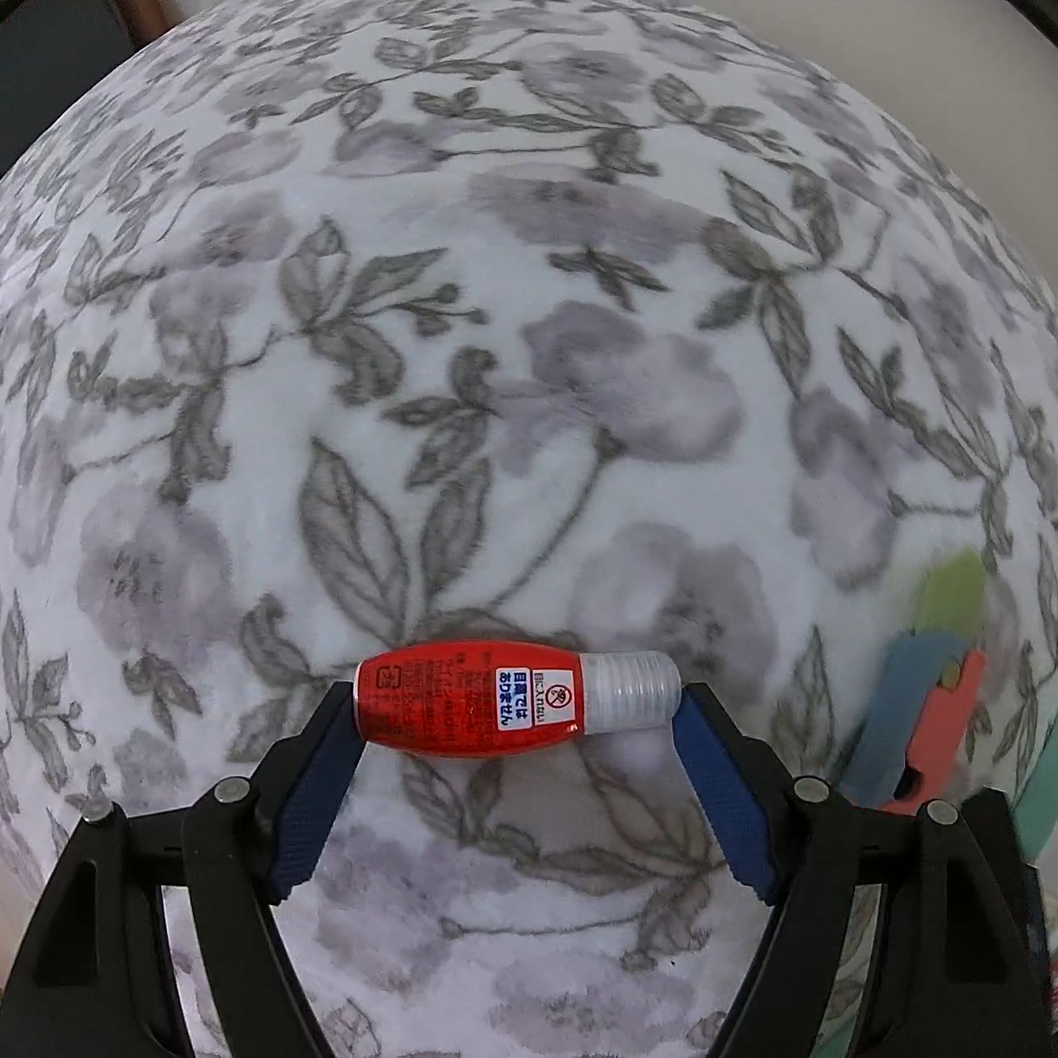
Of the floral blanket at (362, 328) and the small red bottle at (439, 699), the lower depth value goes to the small red bottle.
